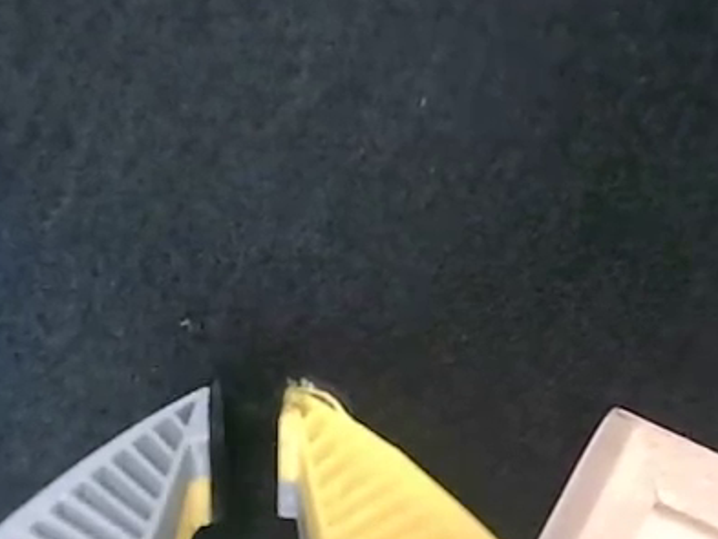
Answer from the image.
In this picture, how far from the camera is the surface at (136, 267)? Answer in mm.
about 119 mm
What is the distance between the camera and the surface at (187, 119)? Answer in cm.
about 11.8 cm
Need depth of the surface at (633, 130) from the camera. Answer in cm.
about 13.1 cm
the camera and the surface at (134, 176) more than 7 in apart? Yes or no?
no
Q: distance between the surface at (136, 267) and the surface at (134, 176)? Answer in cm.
about 1.3 cm
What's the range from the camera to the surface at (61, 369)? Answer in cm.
about 11.8 cm
